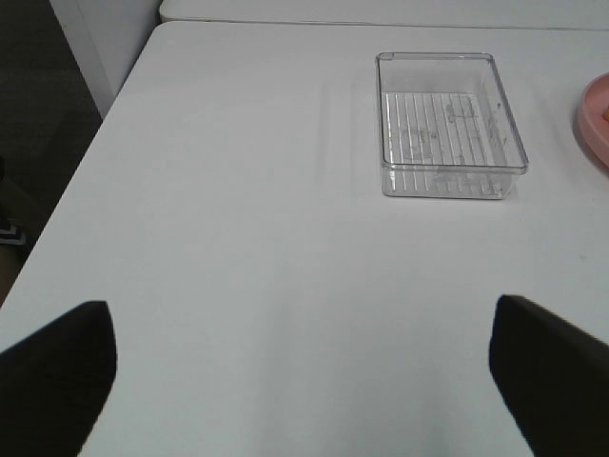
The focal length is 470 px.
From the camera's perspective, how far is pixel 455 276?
1.358 ft

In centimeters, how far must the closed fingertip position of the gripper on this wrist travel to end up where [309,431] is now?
24.7

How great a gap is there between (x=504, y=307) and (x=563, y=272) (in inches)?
13.85

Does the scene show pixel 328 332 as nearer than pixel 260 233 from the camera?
Yes

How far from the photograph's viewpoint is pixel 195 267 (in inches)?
16.68

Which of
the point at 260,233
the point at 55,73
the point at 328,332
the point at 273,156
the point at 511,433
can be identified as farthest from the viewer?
the point at 55,73

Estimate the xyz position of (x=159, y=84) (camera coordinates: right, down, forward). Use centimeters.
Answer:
(-18.3, -15.7, 60.4)

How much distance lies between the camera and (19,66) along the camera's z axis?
1.98 metres

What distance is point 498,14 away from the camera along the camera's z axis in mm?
700

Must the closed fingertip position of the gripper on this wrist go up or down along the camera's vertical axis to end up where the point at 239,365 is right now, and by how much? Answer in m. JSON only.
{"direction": "down", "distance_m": 0.091}

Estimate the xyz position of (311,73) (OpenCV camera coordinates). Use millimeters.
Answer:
(12, -174, 615)

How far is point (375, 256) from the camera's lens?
42.9 cm

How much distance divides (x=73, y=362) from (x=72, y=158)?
171.1cm

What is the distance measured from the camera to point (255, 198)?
0.48 metres

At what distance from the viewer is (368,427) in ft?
1.10

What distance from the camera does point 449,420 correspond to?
0.34 metres

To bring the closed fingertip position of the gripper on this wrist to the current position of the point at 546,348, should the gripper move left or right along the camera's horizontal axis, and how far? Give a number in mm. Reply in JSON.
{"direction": "right", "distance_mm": 50}

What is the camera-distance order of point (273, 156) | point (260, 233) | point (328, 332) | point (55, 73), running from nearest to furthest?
1. point (328, 332)
2. point (260, 233)
3. point (273, 156)
4. point (55, 73)

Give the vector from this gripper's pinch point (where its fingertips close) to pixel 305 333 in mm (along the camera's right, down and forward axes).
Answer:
(3, 71, 260)

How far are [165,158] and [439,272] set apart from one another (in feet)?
1.02

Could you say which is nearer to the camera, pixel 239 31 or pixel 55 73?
pixel 239 31

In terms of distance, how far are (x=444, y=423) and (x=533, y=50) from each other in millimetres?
516

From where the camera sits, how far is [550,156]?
0.51m

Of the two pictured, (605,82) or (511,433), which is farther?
(605,82)

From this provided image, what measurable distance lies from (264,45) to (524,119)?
35.4 centimetres

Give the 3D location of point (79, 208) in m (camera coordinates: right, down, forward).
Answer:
(-0.222, 0.001, 0.472)
